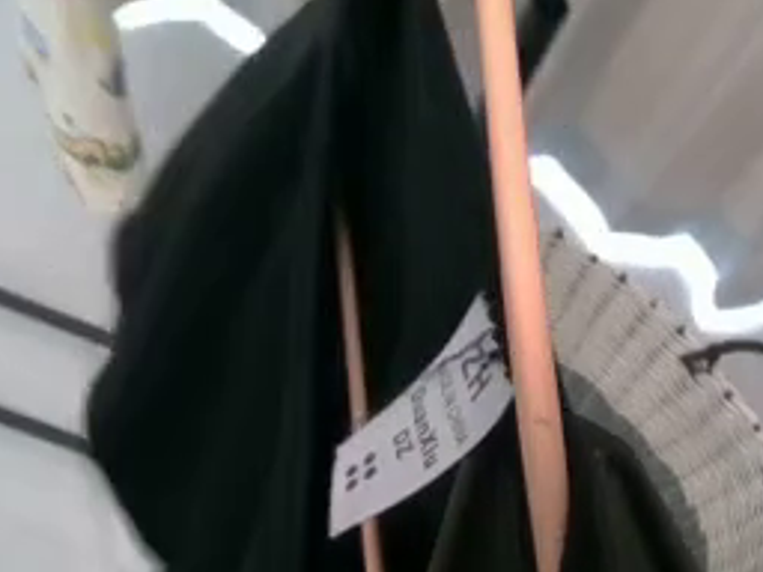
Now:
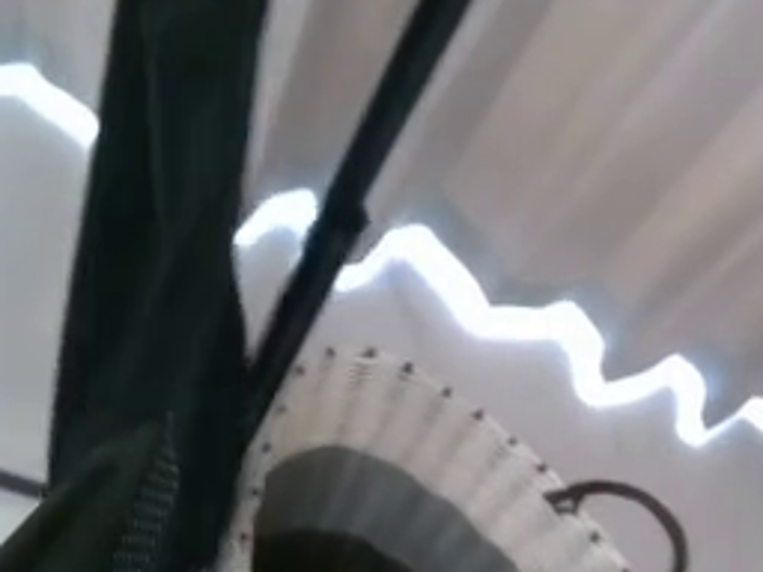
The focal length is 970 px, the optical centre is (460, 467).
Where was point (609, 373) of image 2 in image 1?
[723, 303]
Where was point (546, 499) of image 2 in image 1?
[683, 361]
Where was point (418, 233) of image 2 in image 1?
[547, 164]
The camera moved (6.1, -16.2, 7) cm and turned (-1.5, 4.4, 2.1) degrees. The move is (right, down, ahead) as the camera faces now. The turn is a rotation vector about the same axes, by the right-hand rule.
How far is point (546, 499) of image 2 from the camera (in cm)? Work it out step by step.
In image 1: (683, 361)
Lens distortion: small
Corrected for the turn = (683, 361) rotated by (1.5, -4.4, -2.1) degrees = (602, 330)
Disparity in y = 330 - 499 = -169 px
Pixels from centre = 330 - 467 = -137 px
Depth = (focal length × move down - pixels from centre × move ahead) / disparity = (970 × (-16.2) - (-137) × 7) / (-169) = (-15714 - (-959)) / (-169) = -14755 / (-169) = 87.3 cm
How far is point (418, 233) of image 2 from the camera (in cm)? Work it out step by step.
In image 1: (547, 164)
Lens distortion: small
Corrected for the turn = (547, 164) rotated by (1.5, -4.4, -2.1) degrees = (461, 135)
Disparity in y = 135 - 233 = -98 px
Pixels from centre = 135 - 467 = -332 px
Depth = (focal length × move down - pixels from centre × move ahead) / disparity = (970 × (-16.2) - (-332) × 7) / (-98) = (-15714 - (-2324)) / (-98) = -13390 / (-98) = 136.6 cm
